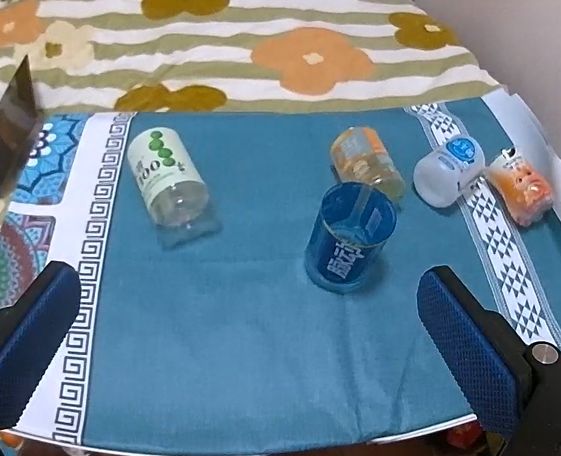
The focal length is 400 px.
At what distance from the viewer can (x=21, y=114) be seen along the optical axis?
71.7 cm

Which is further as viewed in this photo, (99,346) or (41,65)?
(41,65)

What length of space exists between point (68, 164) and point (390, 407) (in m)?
0.429

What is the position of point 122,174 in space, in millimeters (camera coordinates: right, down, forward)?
(-178, -56, 427)

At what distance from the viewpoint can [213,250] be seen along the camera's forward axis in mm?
387

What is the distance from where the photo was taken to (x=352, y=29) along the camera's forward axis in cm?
99.3

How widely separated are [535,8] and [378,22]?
48.0 cm

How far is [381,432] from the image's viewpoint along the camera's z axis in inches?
11.69

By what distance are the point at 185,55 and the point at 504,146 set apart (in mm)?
726

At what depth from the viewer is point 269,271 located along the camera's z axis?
0.380 m

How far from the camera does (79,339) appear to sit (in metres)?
0.318

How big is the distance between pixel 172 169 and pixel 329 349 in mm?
216

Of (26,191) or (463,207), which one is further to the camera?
(463,207)

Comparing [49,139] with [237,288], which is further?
[49,139]

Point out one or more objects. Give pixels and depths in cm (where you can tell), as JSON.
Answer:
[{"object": "small orange-labelled jar", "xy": [366, 157], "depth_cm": 39.5}, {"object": "orange figure-printed pouch", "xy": [522, 185], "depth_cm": 40.0}, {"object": "counter", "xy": [228, 339], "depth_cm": 33.8}, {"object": "plastic cup", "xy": [350, 238]}, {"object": "green-dotted label", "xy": [166, 175], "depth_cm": 35.6}, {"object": "blue label", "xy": [462, 151], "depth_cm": 40.7}]

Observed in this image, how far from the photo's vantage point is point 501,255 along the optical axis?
40.6cm

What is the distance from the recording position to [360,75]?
0.871 m

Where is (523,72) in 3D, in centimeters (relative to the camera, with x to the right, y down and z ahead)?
(71.2, -40.6, 93.7)
